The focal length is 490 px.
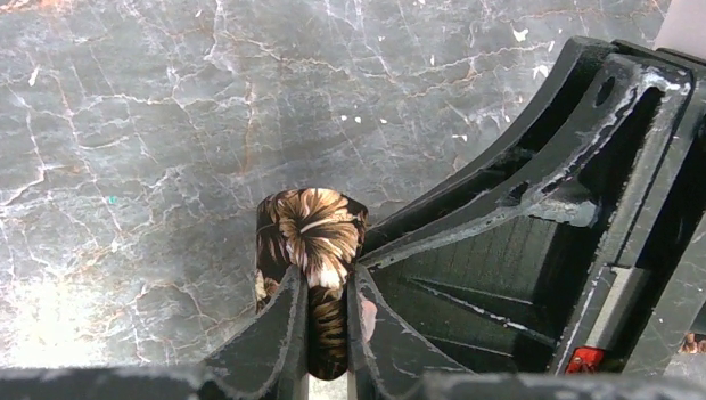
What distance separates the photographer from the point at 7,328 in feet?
0.56

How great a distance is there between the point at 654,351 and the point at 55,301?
19.7cm

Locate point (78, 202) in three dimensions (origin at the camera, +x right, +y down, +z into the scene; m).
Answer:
(-0.107, 0.001, 0.186)

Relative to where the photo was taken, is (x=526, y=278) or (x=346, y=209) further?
(x=526, y=278)

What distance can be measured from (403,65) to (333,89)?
42 mm

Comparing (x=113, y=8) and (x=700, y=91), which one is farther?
(x=113, y=8)

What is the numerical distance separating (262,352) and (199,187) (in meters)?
0.14

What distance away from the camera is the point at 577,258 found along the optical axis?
13.7cm

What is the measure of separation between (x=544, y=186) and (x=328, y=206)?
0.06 meters

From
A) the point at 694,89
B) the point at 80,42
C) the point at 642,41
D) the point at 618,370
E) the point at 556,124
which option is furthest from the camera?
the point at 642,41

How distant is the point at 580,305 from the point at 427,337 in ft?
0.17

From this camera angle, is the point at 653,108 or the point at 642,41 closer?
the point at 653,108

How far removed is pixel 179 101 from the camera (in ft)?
0.68

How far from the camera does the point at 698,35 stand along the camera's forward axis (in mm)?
135

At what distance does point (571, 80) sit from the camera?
0.15 m

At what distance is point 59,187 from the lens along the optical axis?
0.604ft

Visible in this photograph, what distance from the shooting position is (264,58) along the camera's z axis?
0.733ft

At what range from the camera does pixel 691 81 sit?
10.7 cm

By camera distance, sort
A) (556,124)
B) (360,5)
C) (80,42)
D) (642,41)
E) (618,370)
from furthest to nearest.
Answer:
(642,41) > (360,5) > (80,42) > (556,124) > (618,370)

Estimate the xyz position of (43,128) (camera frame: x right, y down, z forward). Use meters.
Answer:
(-0.119, -0.028, 0.185)

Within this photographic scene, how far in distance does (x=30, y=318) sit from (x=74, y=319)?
0.049 feet

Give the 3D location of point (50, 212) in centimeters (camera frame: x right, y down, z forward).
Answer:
(-11.5, 0.5, 18.2)

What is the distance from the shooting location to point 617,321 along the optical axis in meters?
0.14
